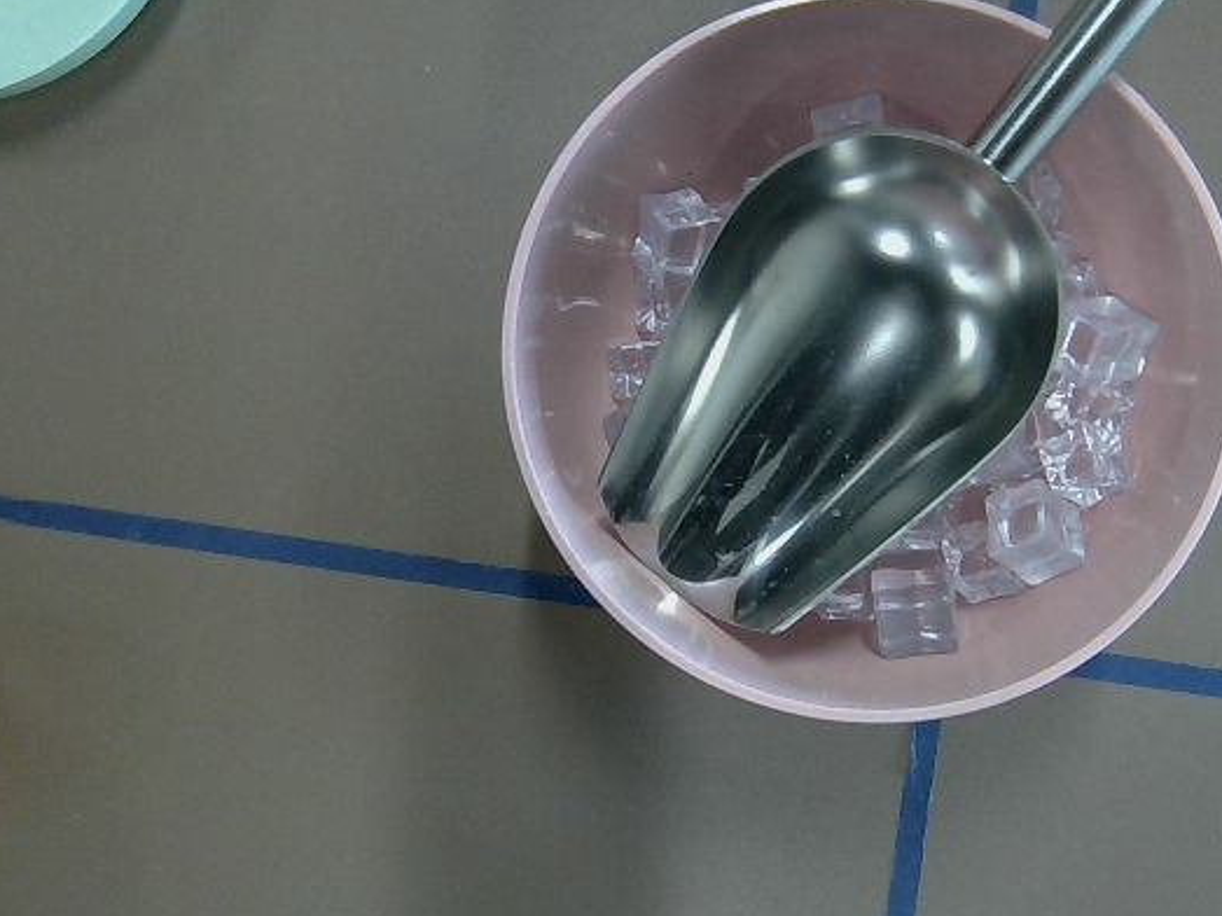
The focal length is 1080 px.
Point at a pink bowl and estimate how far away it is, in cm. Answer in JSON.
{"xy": [711, 113], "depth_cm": 32.9}
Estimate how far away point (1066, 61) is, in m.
0.284
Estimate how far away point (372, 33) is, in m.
0.400
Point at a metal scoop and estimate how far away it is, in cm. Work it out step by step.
Position in the image: (861, 342)
Edges: (760, 185), (1054, 332)
Apparent size = sqrt((1054 - 760)**2 + (332 - 185)**2) = 329 px
True size ~ 9.0 cm
Distance from the camera = focal length * true size / apparent size = 1080 * 9.0 / 329 = 29.5 cm
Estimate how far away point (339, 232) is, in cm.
39.7
